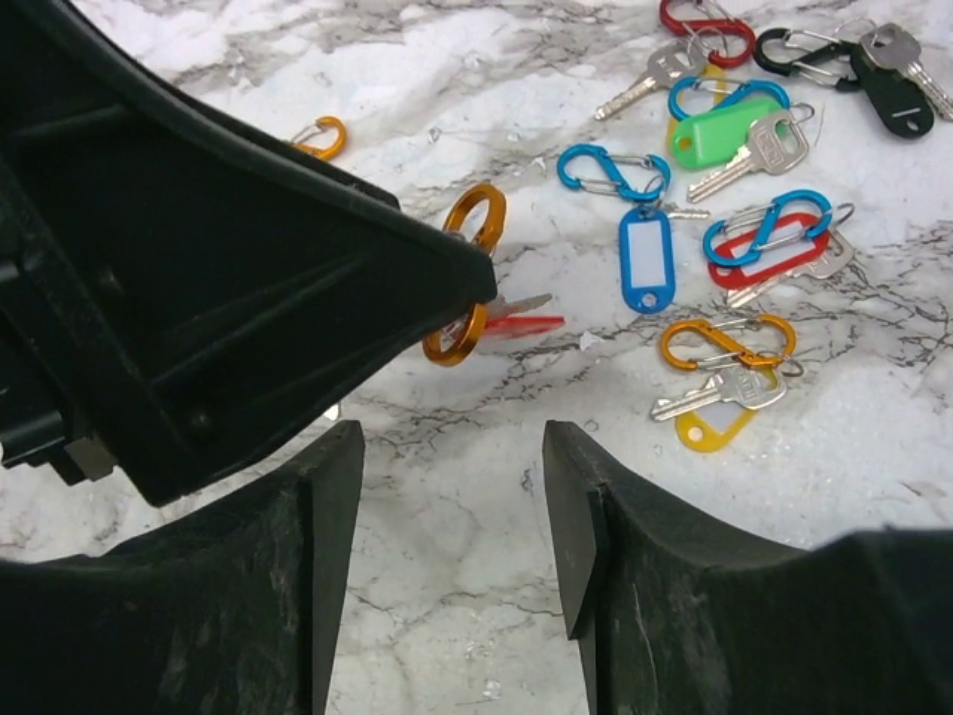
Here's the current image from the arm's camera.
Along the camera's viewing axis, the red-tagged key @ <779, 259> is 24 centimetres out.
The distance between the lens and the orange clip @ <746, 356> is 23 centimetres.
